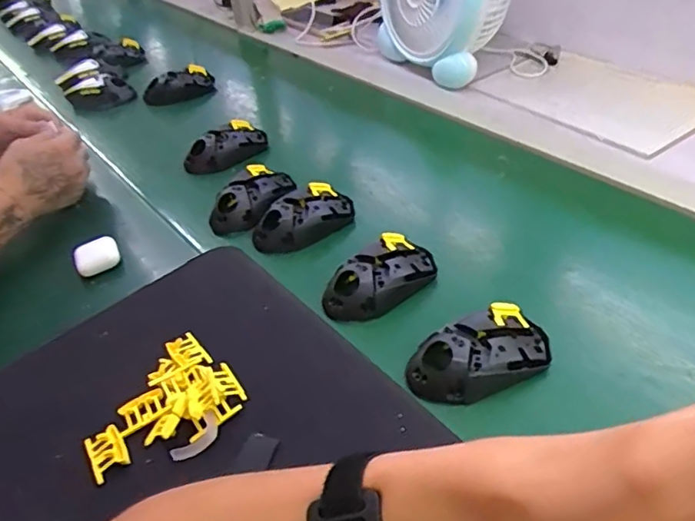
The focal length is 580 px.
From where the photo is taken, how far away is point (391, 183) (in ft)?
3.628

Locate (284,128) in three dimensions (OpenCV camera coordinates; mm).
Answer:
(-128, -266, 1168)

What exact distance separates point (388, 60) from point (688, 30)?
45.6cm

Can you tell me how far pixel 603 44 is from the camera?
956mm

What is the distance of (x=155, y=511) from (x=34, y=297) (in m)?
0.399

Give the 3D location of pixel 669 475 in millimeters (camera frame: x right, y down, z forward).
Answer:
(86, 58, 155)

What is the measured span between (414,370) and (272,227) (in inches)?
9.42

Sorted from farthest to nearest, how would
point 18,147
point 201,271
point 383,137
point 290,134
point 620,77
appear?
point 290,134, point 383,137, point 620,77, point 18,147, point 201,271

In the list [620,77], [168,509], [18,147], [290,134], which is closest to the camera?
[168,509]

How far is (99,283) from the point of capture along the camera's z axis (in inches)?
23.73

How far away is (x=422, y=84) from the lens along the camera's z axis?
3.063ft

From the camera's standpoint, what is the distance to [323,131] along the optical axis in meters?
1.147

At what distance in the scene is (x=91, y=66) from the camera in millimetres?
1000

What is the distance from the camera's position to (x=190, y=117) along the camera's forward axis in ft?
3.141

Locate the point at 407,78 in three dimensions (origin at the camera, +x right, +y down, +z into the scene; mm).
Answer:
(99, -302, 961)

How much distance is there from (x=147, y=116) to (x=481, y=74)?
1.801 ft

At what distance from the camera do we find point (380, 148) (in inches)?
43.46

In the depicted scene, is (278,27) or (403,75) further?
(278,27)

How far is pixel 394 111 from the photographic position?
3.266 feet

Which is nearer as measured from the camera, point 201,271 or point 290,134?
point 201,271

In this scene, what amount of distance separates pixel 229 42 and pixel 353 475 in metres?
1.098

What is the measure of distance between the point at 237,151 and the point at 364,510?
0.612m
